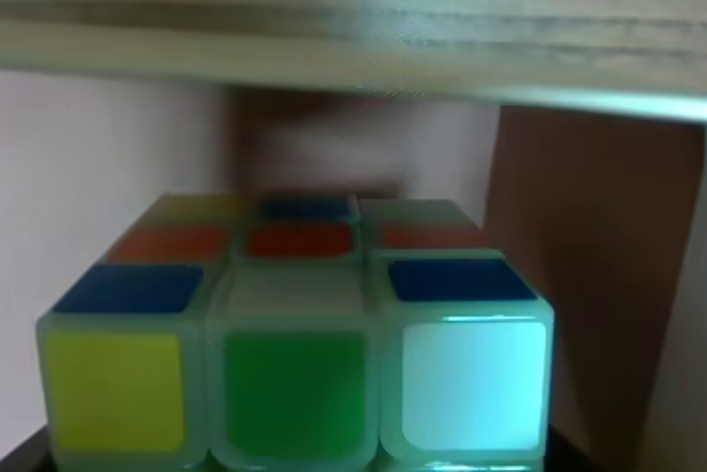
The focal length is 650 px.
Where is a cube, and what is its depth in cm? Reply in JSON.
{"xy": [469, 321], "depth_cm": 6.8}
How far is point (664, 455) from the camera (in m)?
0.08
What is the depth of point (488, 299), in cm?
7.1
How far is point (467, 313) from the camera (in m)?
0.07
